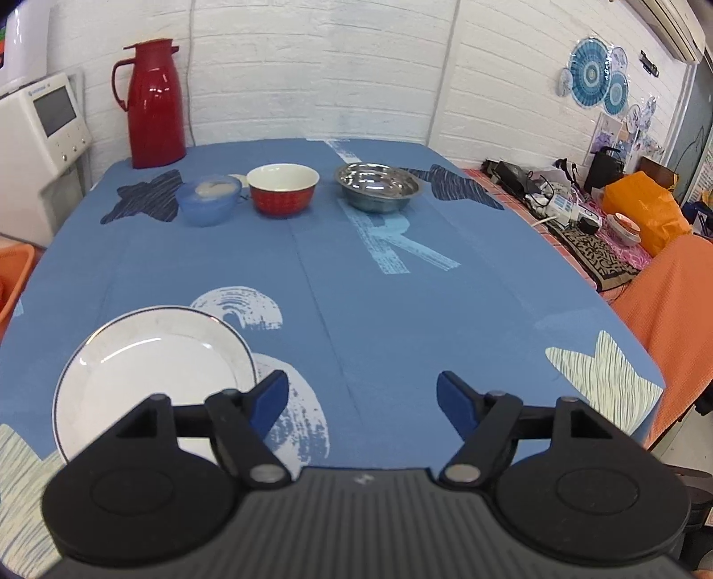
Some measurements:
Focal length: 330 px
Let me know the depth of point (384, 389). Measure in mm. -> The depth is 289 millimetres.
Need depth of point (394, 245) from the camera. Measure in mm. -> Close to 461 millimetres.
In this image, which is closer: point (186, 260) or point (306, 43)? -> Point (186, 260) is closer.
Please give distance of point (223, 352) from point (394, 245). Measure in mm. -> approx 284 millimetres
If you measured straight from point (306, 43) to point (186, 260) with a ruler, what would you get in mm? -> 627 millimetres or so.
